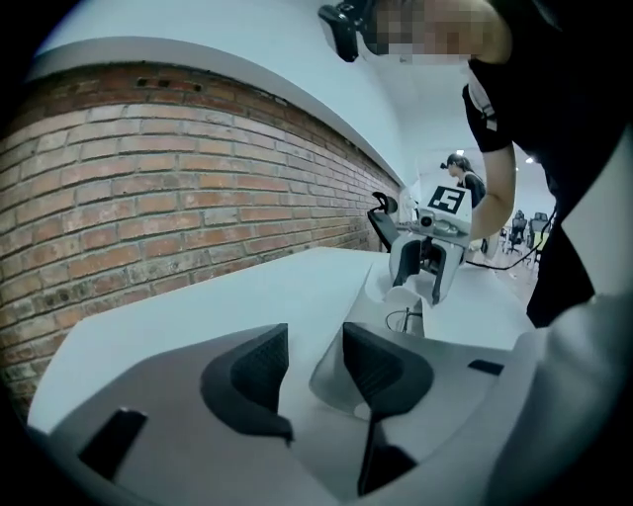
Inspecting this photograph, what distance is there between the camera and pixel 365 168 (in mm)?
1273

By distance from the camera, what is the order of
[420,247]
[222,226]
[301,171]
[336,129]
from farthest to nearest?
[336,129] → [301,171] → [222,226] → [420,247]

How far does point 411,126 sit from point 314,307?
331.8cm

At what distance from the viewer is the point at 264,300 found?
0.244 meters

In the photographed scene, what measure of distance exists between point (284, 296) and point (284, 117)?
77.7 cm

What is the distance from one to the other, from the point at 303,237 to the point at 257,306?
0.535m

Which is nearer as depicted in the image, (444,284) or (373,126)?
(444,284)

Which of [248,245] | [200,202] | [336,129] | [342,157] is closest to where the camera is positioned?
[200,202]

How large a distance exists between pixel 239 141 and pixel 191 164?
195 millimetres

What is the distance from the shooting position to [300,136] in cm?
63.5

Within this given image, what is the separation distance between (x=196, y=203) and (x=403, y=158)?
2.814 m

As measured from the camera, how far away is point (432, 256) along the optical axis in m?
0.230

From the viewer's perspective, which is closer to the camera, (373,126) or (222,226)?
(222,226)

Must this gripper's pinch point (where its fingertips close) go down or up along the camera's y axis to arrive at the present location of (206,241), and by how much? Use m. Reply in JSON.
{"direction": "up", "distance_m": 0.086}

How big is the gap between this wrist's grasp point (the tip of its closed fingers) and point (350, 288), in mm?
178

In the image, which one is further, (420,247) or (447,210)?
(420,247)

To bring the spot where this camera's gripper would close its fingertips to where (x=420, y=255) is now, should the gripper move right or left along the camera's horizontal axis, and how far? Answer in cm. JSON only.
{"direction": "right", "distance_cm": 17.7}

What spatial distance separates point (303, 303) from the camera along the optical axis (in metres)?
0.232

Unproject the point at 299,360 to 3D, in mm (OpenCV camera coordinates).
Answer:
(-20, 107, 127)

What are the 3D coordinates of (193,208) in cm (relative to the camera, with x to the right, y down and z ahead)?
(-37.2, -13.1, 35.0)

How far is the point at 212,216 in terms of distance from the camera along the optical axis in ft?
1.312

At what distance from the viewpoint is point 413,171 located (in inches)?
91.54

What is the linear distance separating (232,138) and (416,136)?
121.43 inches

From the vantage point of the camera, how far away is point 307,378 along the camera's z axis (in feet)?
0.351

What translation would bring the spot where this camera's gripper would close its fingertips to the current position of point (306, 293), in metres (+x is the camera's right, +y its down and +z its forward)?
(-0.033, 0.022, 0.158)

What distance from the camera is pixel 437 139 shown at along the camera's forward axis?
181.8cm

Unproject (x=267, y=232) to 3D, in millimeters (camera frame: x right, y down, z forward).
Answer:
(-208, -78, 572)
